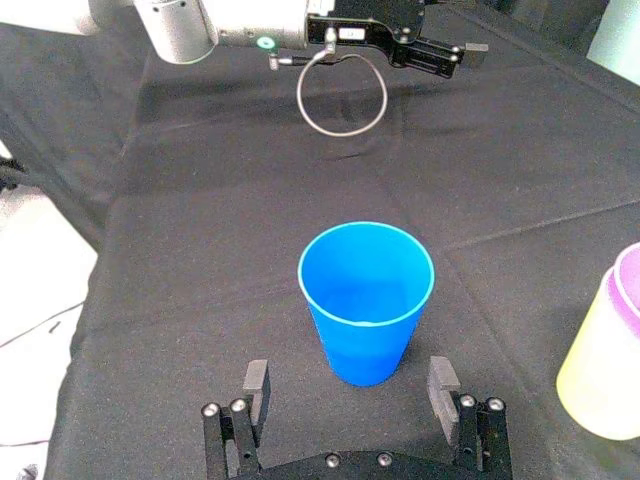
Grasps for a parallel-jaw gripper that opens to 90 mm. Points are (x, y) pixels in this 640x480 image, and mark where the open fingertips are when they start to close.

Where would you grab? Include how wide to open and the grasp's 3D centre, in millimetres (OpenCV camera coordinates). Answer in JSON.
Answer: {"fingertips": [[283, 300], [446, 309]], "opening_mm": 85, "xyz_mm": [21, 30, 205]}

